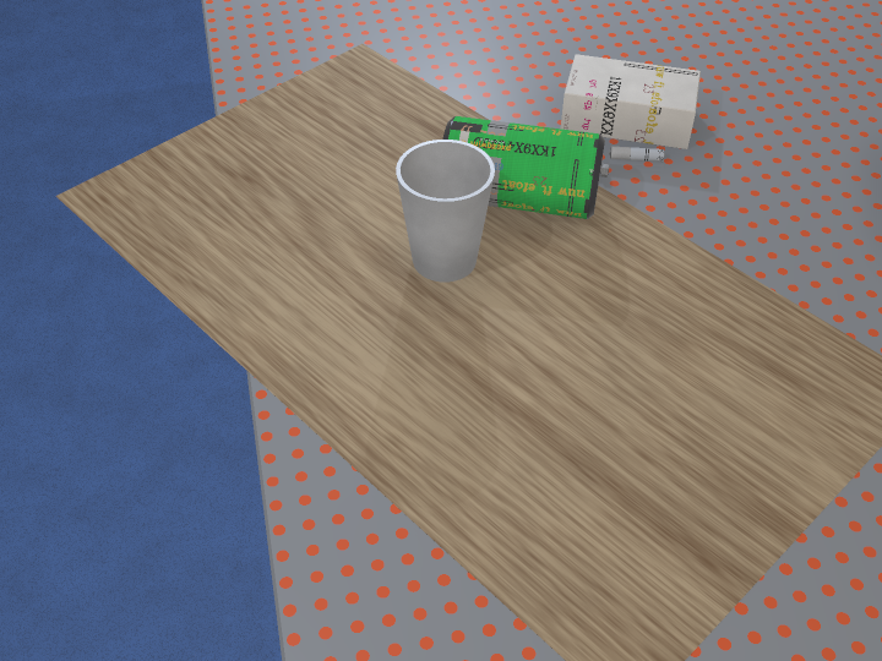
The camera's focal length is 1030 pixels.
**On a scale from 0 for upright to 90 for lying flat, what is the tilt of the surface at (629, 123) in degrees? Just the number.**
0

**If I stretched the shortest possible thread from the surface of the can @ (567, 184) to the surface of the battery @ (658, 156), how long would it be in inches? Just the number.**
1.6

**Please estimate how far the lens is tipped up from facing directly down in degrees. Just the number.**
43

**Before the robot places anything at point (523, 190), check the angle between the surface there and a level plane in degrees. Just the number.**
83

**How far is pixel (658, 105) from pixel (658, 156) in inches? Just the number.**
1.6

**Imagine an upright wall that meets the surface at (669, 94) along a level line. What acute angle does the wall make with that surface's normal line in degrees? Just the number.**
0

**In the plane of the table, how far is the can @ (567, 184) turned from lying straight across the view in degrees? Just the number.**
12

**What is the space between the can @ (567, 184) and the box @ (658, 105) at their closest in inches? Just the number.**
2.5

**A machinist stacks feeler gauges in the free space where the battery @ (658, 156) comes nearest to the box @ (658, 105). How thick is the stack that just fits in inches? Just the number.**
0.6

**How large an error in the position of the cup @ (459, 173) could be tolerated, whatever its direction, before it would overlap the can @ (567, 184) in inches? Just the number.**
0.8

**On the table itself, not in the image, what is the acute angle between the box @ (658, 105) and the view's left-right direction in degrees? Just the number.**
14

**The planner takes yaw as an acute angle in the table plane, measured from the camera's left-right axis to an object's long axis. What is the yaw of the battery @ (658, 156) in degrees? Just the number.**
5

